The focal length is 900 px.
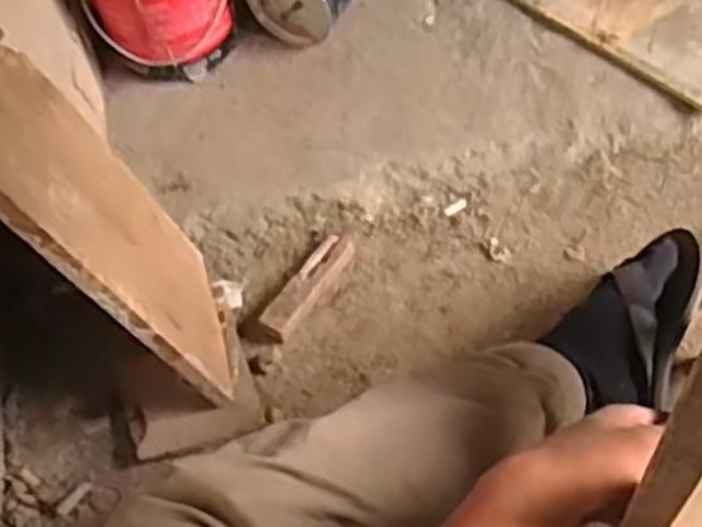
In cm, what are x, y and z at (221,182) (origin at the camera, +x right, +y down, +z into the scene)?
(-14.2, -8.8, 102.5)

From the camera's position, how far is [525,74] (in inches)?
41.40

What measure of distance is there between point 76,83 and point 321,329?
384mm

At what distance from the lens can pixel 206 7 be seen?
103.5 centimetres

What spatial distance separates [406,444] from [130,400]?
1.222 ft

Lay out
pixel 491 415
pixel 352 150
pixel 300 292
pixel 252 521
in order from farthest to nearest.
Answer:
pixel 352 150
pixel 300 292
pixel 491 415
pixel 252 521

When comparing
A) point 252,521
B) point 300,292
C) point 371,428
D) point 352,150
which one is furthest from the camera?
point 352,150

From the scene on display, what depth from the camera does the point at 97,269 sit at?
2.182 feet

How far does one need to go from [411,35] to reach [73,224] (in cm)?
58.7

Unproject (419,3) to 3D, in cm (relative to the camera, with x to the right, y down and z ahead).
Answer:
(8.5, -31.5, 113.2)

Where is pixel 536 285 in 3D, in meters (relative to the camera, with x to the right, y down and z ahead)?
(0.196, 0.024, 0.942)

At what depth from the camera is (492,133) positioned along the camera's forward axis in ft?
3.317

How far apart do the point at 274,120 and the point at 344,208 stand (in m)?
0.143

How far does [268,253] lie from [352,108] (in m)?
0.209

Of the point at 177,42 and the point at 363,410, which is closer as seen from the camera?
the point at 363,410

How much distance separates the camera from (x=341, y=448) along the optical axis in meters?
0.573

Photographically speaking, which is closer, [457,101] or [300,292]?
[300,292]

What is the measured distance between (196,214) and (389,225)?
0.207 metres

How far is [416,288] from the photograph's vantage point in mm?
951

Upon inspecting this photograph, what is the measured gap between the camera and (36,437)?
35.04 inches

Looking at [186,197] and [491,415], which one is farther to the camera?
[186,197]

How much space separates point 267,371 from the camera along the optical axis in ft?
2.946

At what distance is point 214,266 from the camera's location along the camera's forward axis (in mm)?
975
